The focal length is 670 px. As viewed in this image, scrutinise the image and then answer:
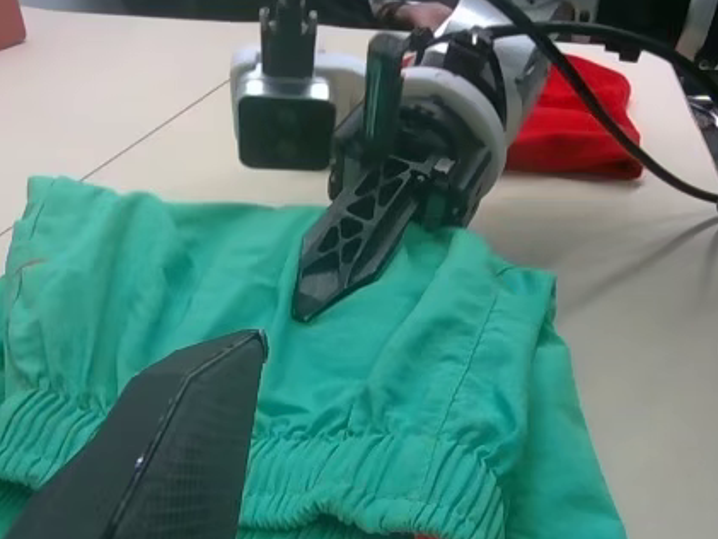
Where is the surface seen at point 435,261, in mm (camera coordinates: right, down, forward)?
(30, -3, 261)

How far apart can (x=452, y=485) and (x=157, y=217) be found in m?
0.17

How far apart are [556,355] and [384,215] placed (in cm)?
8.5

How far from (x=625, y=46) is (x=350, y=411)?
8.68 inches

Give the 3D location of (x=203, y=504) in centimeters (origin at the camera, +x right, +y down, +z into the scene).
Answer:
(-1.7, 2.6, 7.6)

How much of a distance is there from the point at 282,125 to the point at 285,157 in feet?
0.05

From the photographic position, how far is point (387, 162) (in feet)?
0.91

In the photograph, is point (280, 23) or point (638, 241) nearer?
point (280, 23)

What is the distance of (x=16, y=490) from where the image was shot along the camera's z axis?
0.20 m

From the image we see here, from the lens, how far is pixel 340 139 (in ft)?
0.92

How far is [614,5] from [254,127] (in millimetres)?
168

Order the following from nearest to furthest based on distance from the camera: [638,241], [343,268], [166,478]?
1. [166,478]
2. [343,268]
3. [638,241]

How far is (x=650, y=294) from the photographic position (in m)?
0.33

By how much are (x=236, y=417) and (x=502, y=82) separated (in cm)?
24.0

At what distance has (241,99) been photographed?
26.8cm

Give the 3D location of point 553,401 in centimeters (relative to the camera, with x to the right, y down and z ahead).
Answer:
(6.5, 4.4, 22.1)

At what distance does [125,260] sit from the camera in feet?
0.85

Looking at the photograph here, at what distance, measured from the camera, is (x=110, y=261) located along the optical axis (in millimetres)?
252

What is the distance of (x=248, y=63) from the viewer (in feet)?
0.94

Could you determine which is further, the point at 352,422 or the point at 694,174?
the point at 694,174

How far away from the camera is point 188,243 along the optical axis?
0.28 meters

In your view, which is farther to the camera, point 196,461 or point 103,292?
point 103,292

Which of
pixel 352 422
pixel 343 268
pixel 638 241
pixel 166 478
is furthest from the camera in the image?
pixel 638 241
